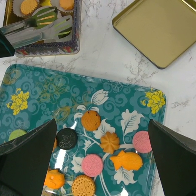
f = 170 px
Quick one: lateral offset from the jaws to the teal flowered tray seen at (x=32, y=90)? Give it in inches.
left by 6.5
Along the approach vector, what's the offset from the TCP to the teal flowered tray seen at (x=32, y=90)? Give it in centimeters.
19.3
